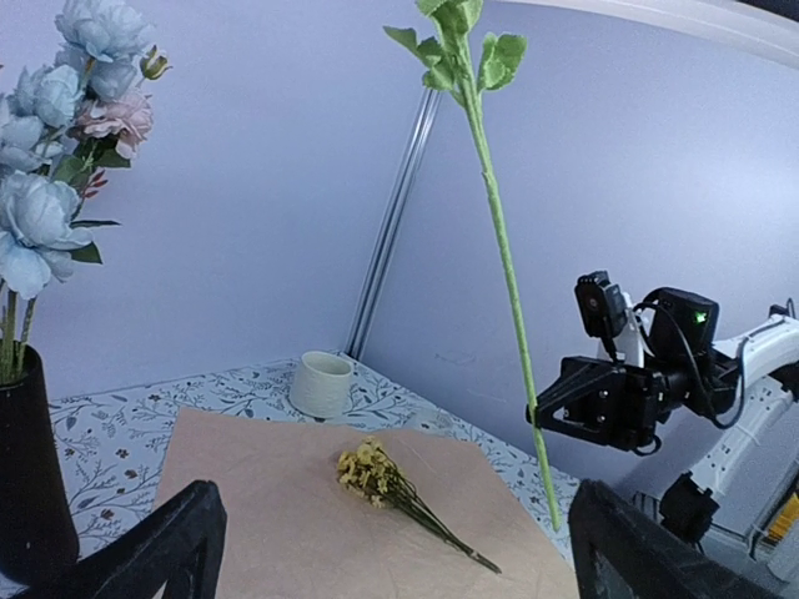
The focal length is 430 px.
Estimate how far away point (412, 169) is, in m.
0.95
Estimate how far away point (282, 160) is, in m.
0.67
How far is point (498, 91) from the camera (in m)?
0.84
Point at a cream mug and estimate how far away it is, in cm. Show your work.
Position in the image: (323, 382)
Edge pixels: (293, 375), (348, 393)
Size in pixels = sqrt((348 - 293)^2 + (393 - 375)^2) = 58 px
True size ≈ 9.7 cm
Depth = focal length * true size / size in pixels = 430 * 9.7 / 58 = 71.9 cm
